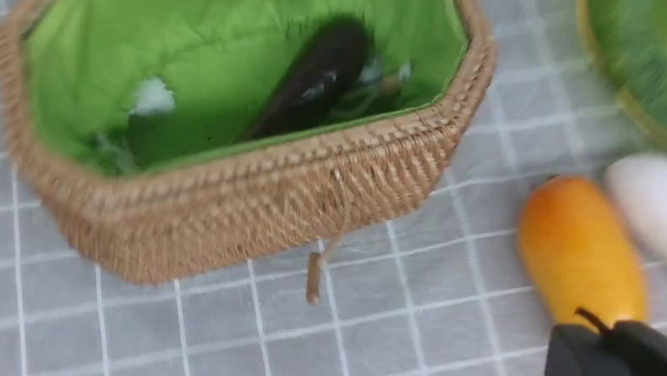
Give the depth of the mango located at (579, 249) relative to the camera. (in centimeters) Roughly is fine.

46

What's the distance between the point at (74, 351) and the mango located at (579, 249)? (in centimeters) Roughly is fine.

31

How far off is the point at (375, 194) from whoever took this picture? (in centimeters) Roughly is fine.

46

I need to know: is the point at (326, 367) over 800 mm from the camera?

no

